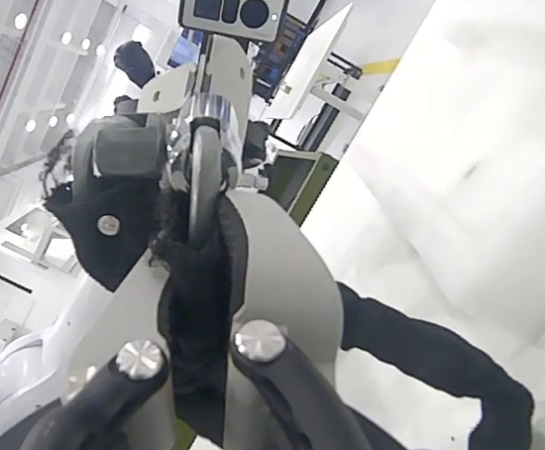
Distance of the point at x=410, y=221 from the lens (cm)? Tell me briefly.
Estimated at 31.6 centimeters.
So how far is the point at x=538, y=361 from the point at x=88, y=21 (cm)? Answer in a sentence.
They're about 676.7 centimeters apart.
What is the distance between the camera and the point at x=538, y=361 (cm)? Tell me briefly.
Roughly 24.1 centimeters from the viewpoint.
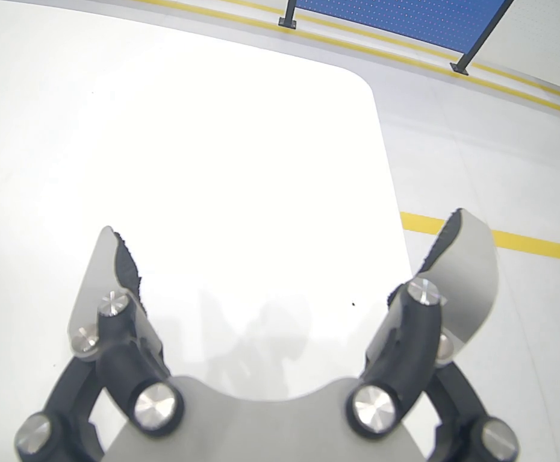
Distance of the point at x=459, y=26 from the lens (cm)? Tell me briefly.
Estimated at 208.5 centimeters.
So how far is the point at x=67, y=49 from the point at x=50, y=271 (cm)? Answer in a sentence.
They're about 29.7 centimeters apart.
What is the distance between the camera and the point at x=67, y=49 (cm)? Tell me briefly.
Roughly 31.8 centimeters from the viewpoint.
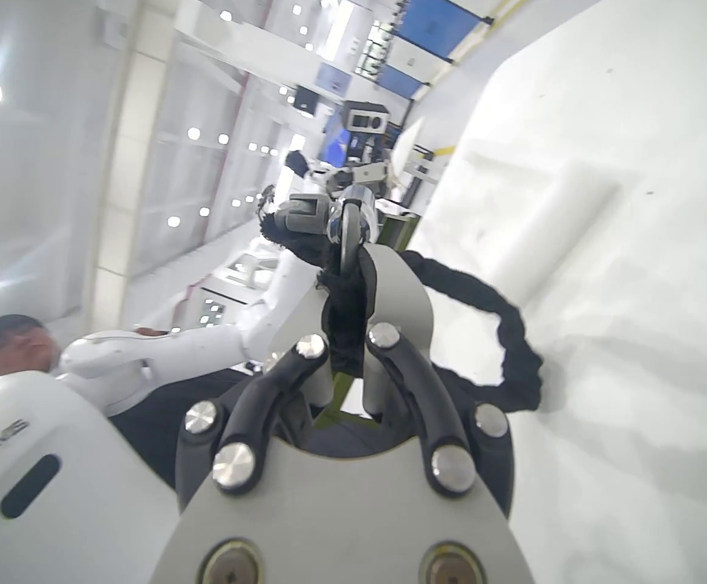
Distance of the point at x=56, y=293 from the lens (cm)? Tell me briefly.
Estimated at 382.2 centimeters.
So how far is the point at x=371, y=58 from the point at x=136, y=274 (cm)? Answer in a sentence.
They're about 580.6 centimeters apart.
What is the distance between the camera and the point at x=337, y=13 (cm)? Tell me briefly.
Roughly 519.9 centimeters from the viewpoint.
